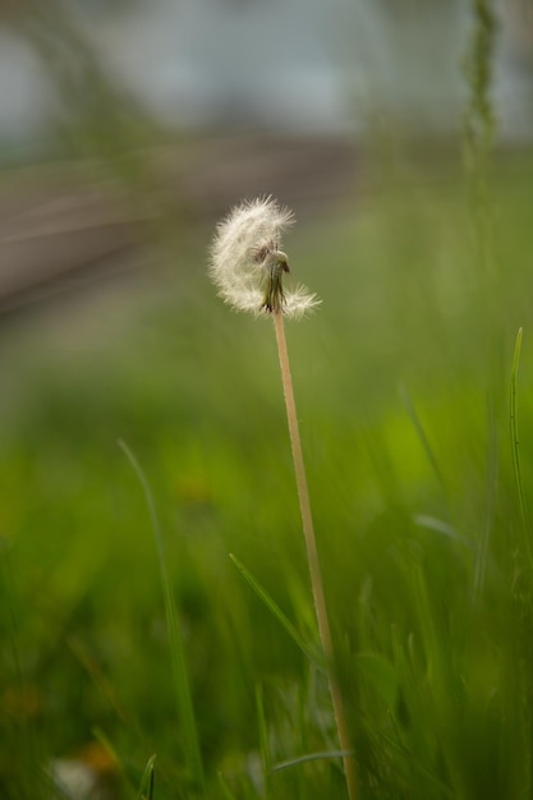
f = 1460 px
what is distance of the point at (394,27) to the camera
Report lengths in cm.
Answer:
64.6
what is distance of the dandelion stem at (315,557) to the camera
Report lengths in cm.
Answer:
45.3
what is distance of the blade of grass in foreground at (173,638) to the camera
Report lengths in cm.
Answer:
49.5
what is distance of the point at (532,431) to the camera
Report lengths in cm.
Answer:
66.8
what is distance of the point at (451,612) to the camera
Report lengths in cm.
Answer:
52.7
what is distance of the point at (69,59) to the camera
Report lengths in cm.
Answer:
53.5
